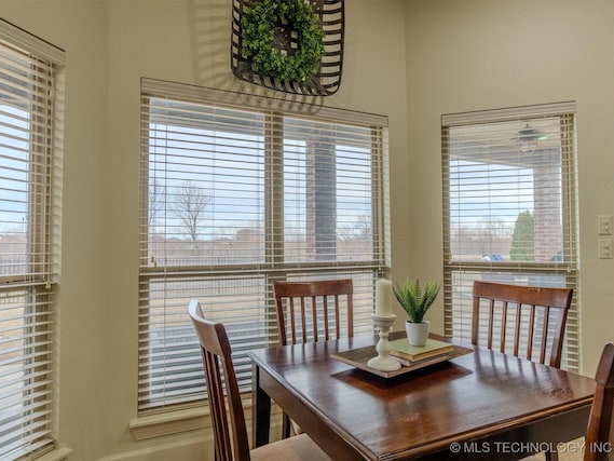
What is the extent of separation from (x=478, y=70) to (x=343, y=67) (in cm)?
94

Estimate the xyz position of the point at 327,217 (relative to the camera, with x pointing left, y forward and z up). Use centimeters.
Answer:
(-14, 264, 9)

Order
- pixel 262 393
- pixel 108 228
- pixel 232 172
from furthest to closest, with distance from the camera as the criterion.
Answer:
1. pixel 232 172
2. pixel 108 228
3. pixel 262 393

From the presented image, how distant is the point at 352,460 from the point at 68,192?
1.67 metres

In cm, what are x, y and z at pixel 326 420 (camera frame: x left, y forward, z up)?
(-5, 105, -53)

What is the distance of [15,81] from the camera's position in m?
1.61

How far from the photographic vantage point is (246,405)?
7.41 feet

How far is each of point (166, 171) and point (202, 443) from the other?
5.11 ft

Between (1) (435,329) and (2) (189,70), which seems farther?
(1) (435,329)

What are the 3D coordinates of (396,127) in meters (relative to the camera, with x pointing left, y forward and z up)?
(-0.67, 2.83, 0.76)

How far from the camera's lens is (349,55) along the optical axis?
2676mm

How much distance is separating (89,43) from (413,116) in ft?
6.97

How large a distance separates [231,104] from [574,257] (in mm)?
2380

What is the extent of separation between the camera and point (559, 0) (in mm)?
2473

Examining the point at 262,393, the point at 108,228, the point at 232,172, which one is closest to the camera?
the point at 262,393

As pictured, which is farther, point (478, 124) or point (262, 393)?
point (478, 124)

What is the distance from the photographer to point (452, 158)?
9.07 feet

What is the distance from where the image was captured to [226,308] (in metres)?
2.31

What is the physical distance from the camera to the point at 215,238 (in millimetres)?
2274

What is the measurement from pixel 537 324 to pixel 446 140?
4.60 feet

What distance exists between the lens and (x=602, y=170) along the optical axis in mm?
2370

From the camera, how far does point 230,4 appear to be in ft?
7.48

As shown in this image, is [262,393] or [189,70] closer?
[262,393]
